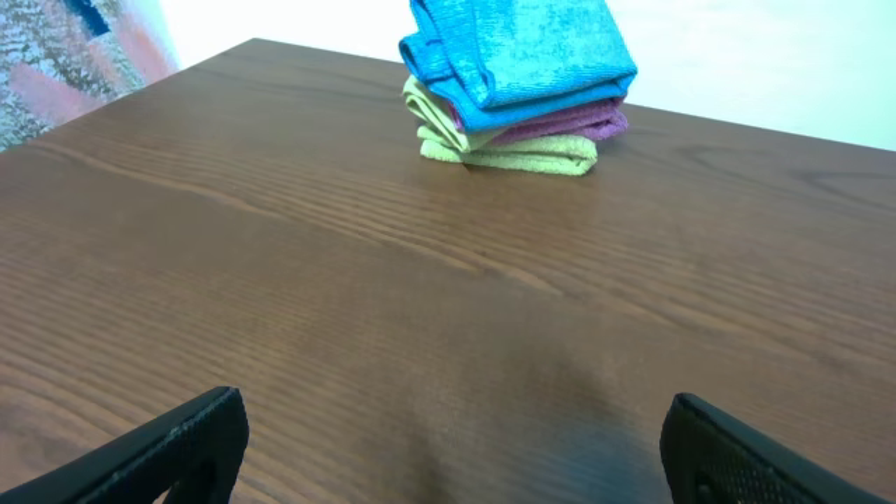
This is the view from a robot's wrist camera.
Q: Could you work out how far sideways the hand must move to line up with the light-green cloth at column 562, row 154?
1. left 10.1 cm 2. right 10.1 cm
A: 2
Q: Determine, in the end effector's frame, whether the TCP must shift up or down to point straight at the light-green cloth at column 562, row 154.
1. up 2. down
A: 2
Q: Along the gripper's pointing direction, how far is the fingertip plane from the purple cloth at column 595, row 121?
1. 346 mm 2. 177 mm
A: 1
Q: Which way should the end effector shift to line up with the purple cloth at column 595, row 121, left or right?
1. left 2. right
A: 2
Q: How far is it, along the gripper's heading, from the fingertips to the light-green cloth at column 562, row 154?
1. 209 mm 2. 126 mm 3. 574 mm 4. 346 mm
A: 4
